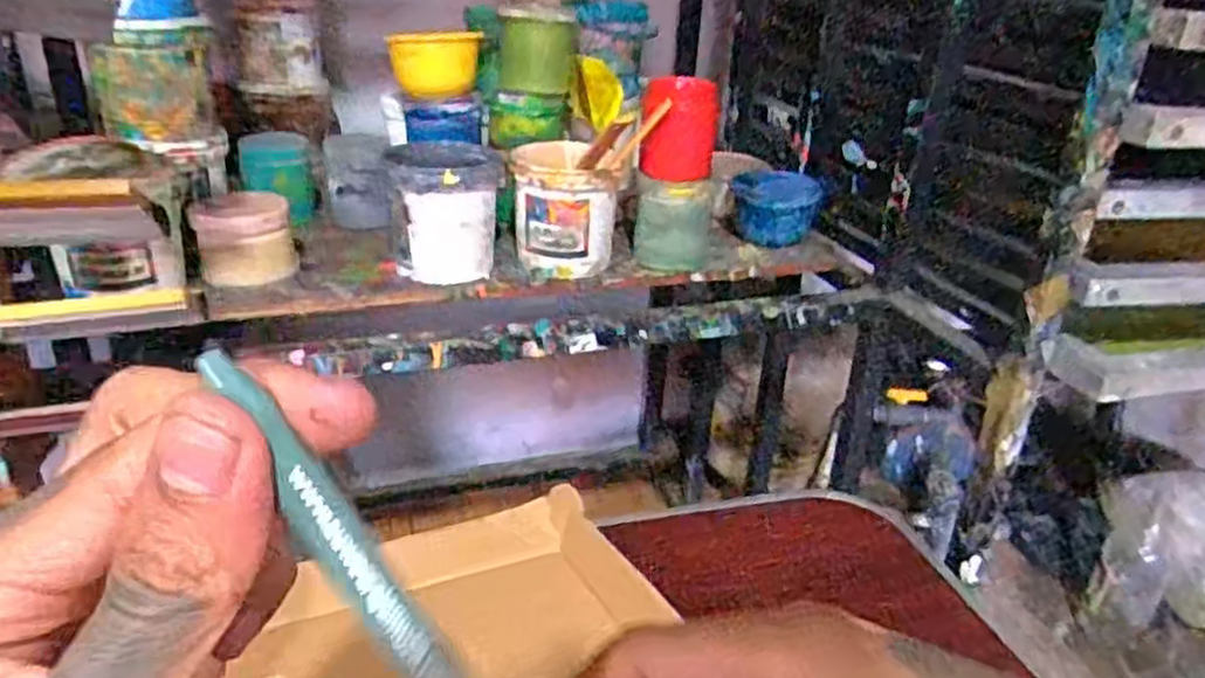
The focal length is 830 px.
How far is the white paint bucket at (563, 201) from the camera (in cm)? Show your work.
Edge pixels: (563, 140), (563, 279)
Real size ≈ 15.7 cm
Size in pixels = 279 - 140 = 139 px
Depth = focal length * real size / size in pixels = 830 * 15.7 / 139 = 93.7 cm
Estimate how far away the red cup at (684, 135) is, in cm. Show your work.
Edge pixels: (677, 75), (677, 182)
Real size ≈ 11.7 cm
Size in pixels = 182 - 75 = 107 px
Depth = focal length * real size / size in pixels = 830 * 11.7 / 107 = 90.8 cm
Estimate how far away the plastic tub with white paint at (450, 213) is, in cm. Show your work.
Edge pixels: (442, 141), (442, 285)
Real size ≈ 15.8 cm
Size in pixels = 285 - 141 = 144 px
Depth = focal length * real size / size in pixels = 830 * 15.8 / 144 = 91.1 cm
